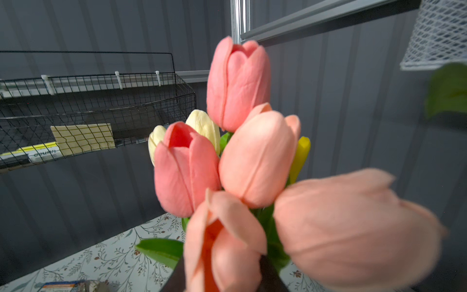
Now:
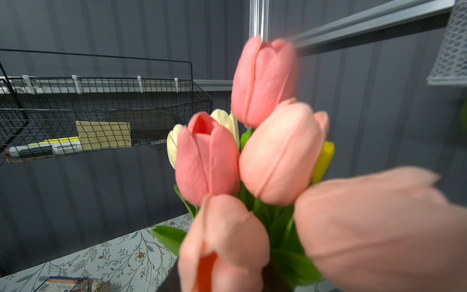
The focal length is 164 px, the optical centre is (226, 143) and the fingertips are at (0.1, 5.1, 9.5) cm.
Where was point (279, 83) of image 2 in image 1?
[252, 88]
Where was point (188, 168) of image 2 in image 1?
[169, 184]
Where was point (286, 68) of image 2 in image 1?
[258, 72]
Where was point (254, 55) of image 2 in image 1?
[225, 60]
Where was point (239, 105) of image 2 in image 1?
[215, 110]
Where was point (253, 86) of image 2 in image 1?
[227, 91]
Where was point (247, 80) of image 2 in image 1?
[221, 86]
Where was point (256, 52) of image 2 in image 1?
[227, 57]
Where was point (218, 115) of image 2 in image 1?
[196, 117]
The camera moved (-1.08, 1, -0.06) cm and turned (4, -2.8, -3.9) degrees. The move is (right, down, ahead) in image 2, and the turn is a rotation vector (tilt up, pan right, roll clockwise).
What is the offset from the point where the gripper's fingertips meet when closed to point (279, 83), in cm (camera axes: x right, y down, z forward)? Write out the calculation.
Same point in image 1: (252, 88)
Lens distortion: small
Corrected for the turn = (252, 88) rotated by (-4, 2.8, 3.9) degrees = (263, 102)
Parallax in y = 102 − 83 = 19 px
Pixels from centre = 102 − 143 = -41 px
Depth = (focal length × move down − pixels from centre × move ahead) / parallax = (164 × 1 − (-41) × (-0.06)) / 19 = (164 − 2.46) / 19 = 161.54 / 19 = 8.5 cm
Right of the camera ≈ 2.8 cm
Down from the camera ≈ -2.9 cm
Offset = (right, down, depth) − fingertips = (2.8, -2.9, 8.5) − (0.1, 5.1, 9.5) = (2.7, -8.0, -1.0) cm
Between the fingers? no
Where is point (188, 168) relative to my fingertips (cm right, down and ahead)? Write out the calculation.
Same point in image 1: (169, 184)
Lens distortion: small
Corrected for the turn = (169, 184) rotated by (-4, 2.8, 3.9) degrees = (174, 192)
Parallax in y = 192 − 168 = 24 px
Pixels from centre = 192 − 143 = 49 px
Depth = (focal length × move down − pixels from centre × move ahead) / parallax = (164 × 1 − 49 × (-0.06)) / 24 = (164 − (-2.94)) / 24 = 166.94 / 24 = 7.0 cm
Right of the camera = (x − centre x) × depth / focal length = (188 − 226) × 7.0 / 164 = -1.6 cm
Down from the camera = (y − centre y) × depth / focal length = (168 − 143) × 7.0 / 164 = 1.1 cm
Offset = (right, down, depth) − fingertips = (-1.6, 1.1, 7.0) − (0.1, 5.1, 9.5) = (-1.7, -4.0, -2.5) cm
Between the fingers? no
